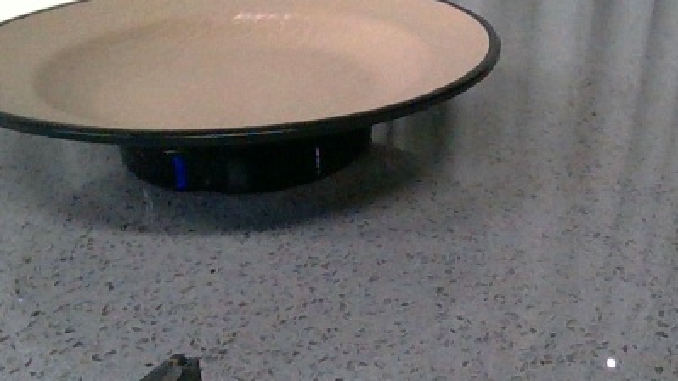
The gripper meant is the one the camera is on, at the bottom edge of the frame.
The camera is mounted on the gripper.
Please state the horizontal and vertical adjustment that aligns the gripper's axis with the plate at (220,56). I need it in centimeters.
To line the gripper up with the plate at (220,56) in its own frame, it should move 10.5 cm to the left and 2.9 cm down.
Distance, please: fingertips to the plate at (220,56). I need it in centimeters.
Right now, the plate at (220,56) is 29.0 cm from the gripper tips.
